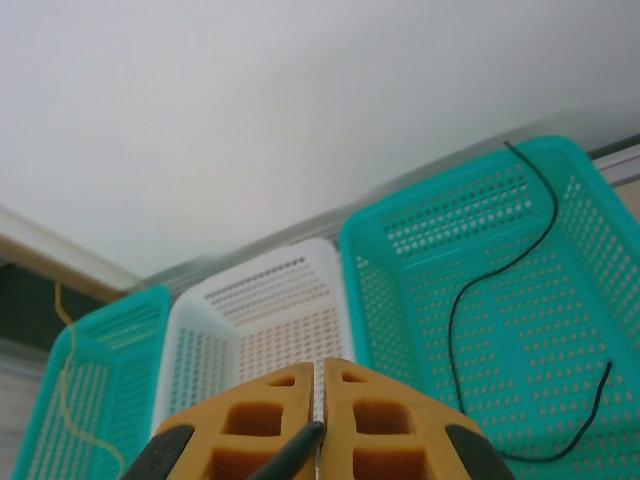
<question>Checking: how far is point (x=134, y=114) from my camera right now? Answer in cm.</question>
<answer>I'd say 44.1 centimeters.</answer>
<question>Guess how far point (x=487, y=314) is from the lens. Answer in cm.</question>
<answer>Roughly 44.3 centimeters.</answer>
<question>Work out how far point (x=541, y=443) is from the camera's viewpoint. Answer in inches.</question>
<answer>Depth: 14.2 inches.</answer>
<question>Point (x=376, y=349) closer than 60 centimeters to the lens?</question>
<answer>Yep.</answer>
